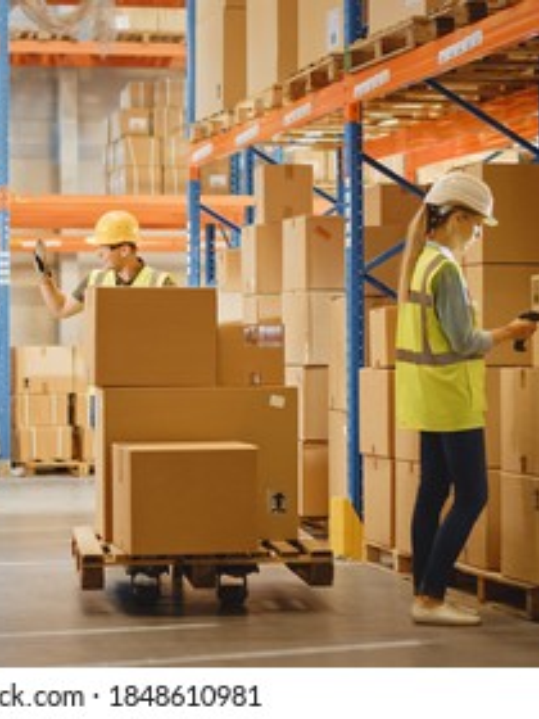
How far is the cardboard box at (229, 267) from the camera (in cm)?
1337.5
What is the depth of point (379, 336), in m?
9.109
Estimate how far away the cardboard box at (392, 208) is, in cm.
1049.2
